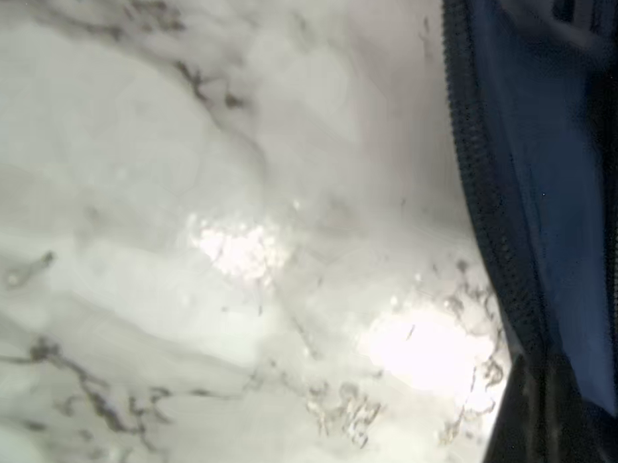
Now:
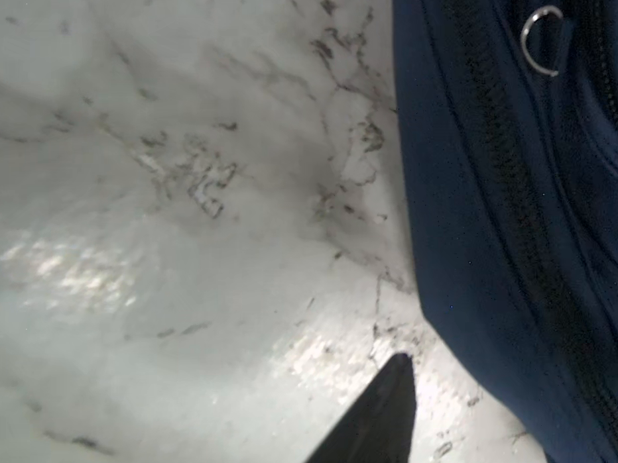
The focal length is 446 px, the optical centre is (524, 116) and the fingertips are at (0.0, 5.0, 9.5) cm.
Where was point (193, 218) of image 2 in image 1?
[344, 449]
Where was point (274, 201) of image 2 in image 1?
[407, 432]
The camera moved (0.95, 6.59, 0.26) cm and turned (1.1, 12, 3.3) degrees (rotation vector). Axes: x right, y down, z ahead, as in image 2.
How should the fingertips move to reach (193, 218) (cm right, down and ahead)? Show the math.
Same point in image 1: (344, 449)
Lens distortion: small
Without the rotation = (344, 449) rotated by (-1.1, -12, -3.3) degrees = (243, 516)
Disparity in y = 516 - 218 = 298 px
Pixels from centre = 516 - 116 = 400 px
Depth = (focal length * move down - pixels from centre * move ahead) / disparity = (446 * 6.59 - 400 * 0.26) / 298 = (2939.14 - 104) / 298 = 2835.14 / 298 = 9.5 cm
Right of the camera ~ -7.1 cm
Down from the camera ~ 2.0 cm
Offset = (right, down, depth) - fingertips = (-7.1, 2.0, 9.5) - (0.0, 5.0, 9.5) = (-7.1, -3.0, 0.0) cm
Would closing now pinch that exact spot? no
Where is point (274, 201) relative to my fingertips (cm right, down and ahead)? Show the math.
Same point in image 1: (407, 432)
Lens distortion: small
Without the rotation = (407, 432) rotated by (-1.1, -12, -3.3) degrees = (318, 480)
Disparity in y = 480 - 201 = 279 px
Pixels from centre = 480 - 116 = 364 px
Depth = (focal length * move down - pixels from centre * move ahead) / disparity = (446 * 6.59 - 364 * 0.26) / 279 = (2939.14 - 94.64) / 279 = 2844.5 / 279 = 10.2 cm
Right of the camera = (x - centre x) * depth / focal length = (274 - 524) * 10.2 / 446 = -5.7 cm
Down from the camera = (y - centre y) * depth / focal length = (201 - 116) * 10.2 / 446 = 1.9 cm
Offset = (right, down, depth) - fingertips = (-5.7, 1.9, 10.2) - (0.0, 5.0, 9.5) = (-5.7, -3.1, 0.7) cm
Would closing now pinch that exact spot? no
